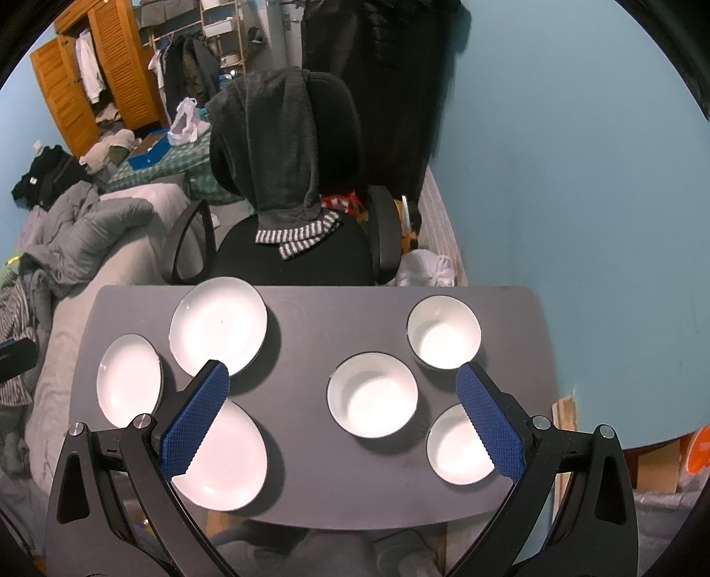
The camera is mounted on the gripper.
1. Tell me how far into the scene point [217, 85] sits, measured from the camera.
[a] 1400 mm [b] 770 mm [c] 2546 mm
[a]
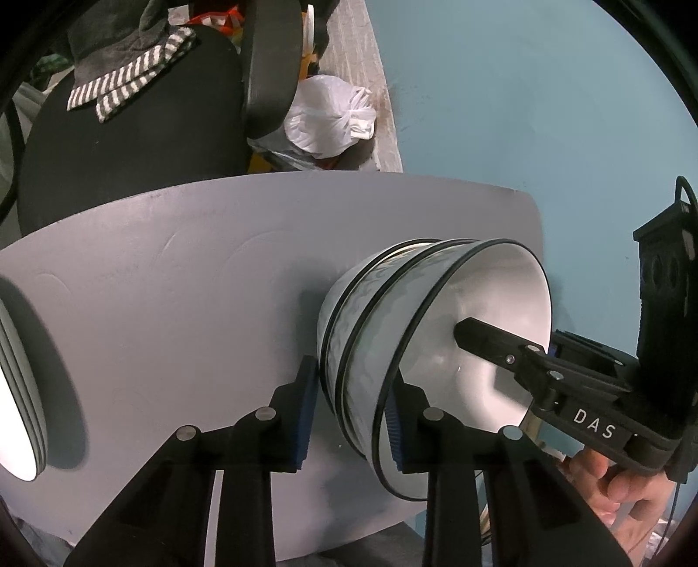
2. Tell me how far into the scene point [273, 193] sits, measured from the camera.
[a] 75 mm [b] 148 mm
[b]
